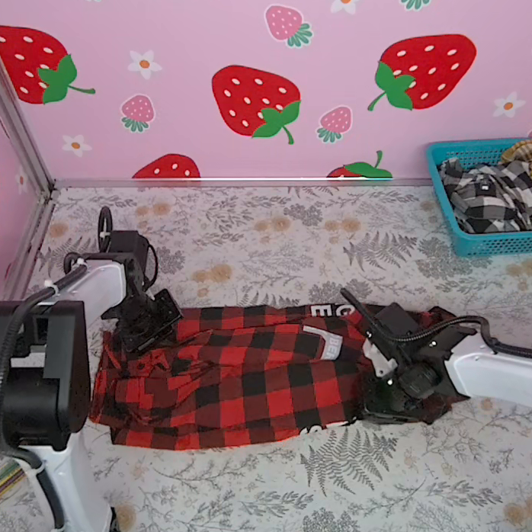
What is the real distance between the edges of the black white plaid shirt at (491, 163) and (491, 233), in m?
0.176
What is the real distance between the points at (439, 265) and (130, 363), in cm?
60.9
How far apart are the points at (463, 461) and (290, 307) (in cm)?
38.3
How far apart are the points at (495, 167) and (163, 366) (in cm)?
77.6
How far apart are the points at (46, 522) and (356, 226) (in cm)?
76.8
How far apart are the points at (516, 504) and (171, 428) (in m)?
0.530
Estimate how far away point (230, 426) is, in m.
0.878
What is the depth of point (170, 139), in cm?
118.4
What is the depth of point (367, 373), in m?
0.826
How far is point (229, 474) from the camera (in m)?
0.848
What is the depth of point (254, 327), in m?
0.978
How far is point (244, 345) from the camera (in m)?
0.930
